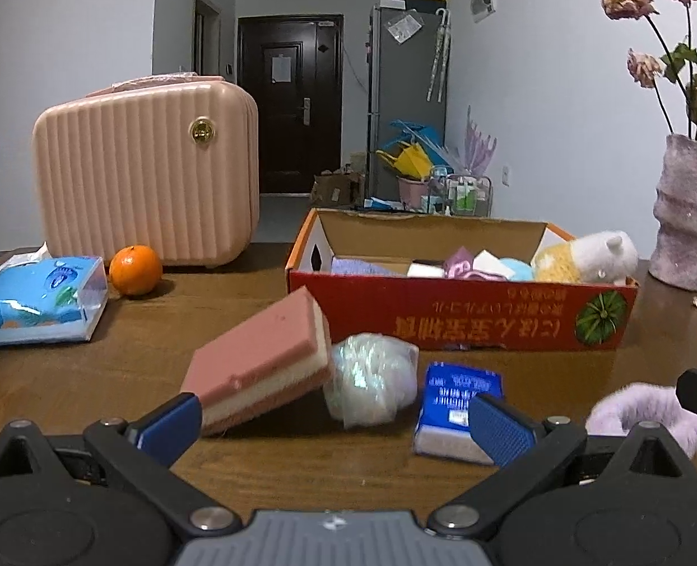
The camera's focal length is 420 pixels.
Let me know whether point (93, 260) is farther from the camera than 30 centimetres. Yes.
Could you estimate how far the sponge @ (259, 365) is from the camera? Roughly 23.0 centimetres from the viewpoint.
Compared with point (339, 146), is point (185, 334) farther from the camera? No.
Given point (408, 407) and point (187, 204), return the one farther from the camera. Point (187, 204), it's more distant.
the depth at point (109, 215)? Somewhere near 46.8 centimetres.
